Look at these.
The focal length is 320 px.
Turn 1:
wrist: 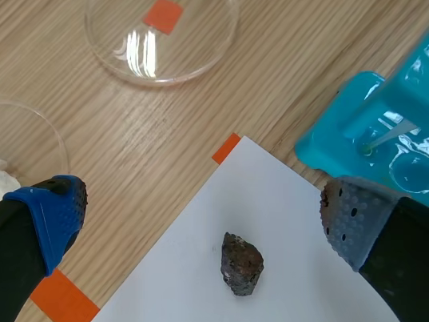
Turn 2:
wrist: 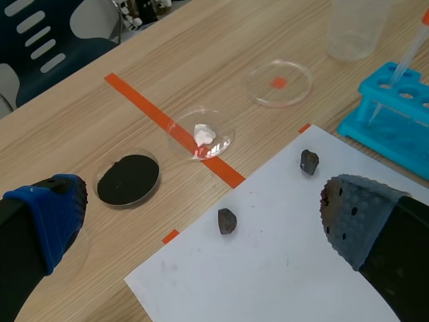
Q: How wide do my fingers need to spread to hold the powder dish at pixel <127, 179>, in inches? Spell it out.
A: four inches
